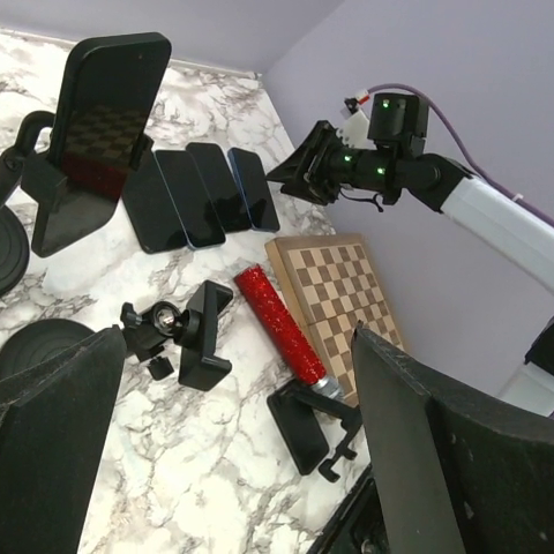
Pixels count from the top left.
measured depth of the clamp stand seen at (x=292, y=404):
61.8 centimetres
measured depth of the black phone seen at (x=210, y=161):
68.8 centimetres
the clamp stand seen at (x=292, y=404) / the black phone seen at (x=210, y=161) distance:
37.8 centimetres
length estimate for the black phone seen at (x=210, y=161):
14.6 centimetres
